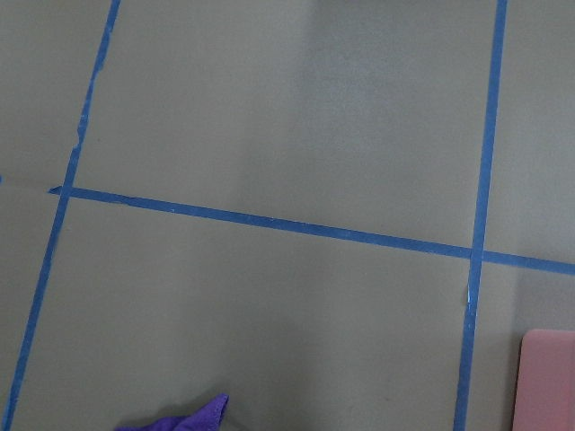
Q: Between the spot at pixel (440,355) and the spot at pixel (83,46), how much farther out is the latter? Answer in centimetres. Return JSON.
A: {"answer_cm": 7.4}
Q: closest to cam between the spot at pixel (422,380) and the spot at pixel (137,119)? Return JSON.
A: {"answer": "spot at pixel (422,380)"}
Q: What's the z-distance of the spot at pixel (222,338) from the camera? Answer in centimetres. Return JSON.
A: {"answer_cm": 38.0}
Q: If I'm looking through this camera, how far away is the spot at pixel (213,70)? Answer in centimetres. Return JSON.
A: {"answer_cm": 42.4}
